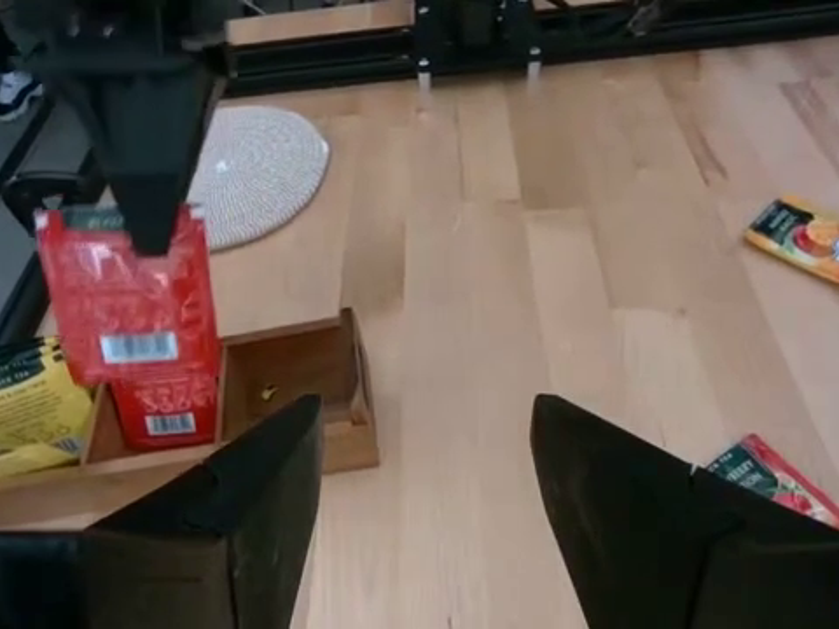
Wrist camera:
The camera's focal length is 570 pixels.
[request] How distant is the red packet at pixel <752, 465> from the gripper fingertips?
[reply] 278 millimetres away.
